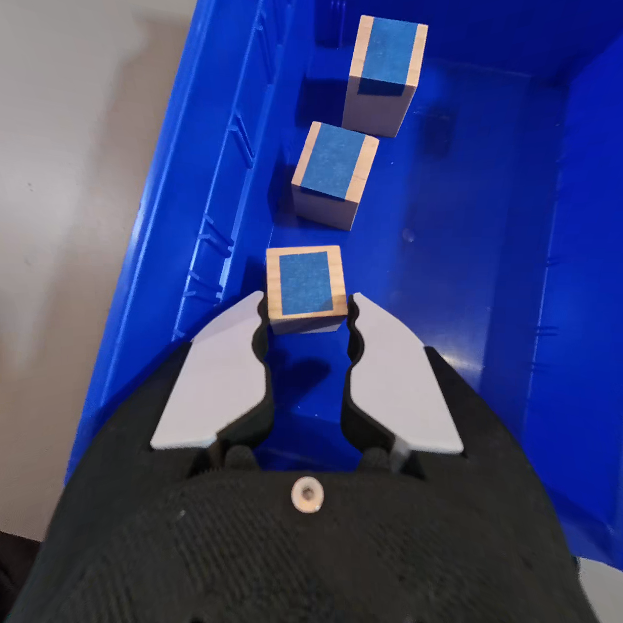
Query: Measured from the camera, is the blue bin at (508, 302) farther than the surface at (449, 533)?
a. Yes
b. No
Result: a
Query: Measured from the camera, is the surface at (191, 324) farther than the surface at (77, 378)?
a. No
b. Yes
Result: a
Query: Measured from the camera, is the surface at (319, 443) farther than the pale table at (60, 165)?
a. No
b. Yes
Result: a
